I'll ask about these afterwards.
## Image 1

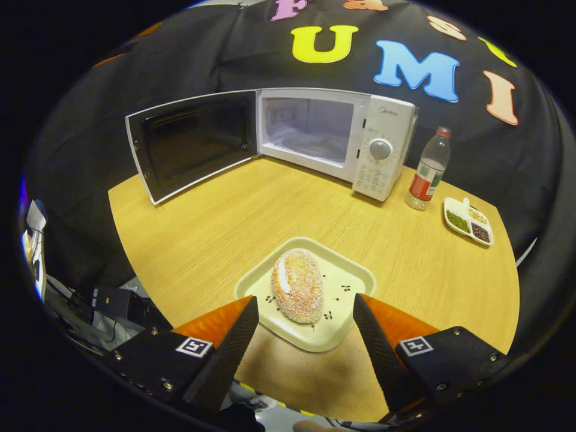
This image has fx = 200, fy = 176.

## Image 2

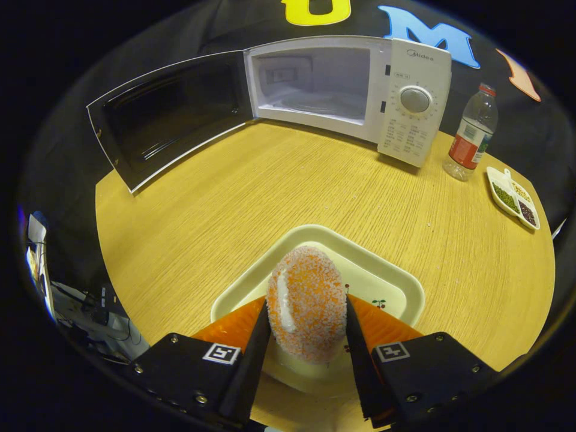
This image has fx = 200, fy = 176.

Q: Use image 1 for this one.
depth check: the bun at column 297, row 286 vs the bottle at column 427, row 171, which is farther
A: The bottle
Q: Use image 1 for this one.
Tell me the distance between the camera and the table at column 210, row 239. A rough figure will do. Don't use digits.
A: Thirty centimetres
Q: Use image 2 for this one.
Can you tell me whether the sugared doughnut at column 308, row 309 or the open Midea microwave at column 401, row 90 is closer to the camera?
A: The sugared doughnut
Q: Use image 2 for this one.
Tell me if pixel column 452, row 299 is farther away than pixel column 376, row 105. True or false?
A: False
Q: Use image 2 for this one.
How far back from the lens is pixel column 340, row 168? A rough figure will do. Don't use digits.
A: Twenty-seven centimetres
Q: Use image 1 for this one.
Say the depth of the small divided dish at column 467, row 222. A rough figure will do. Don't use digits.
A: Thirty-one centimetres
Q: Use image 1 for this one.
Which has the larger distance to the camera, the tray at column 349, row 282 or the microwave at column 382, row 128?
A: The microwave
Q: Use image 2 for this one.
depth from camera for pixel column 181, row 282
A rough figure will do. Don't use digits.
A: Seventeen centimetres
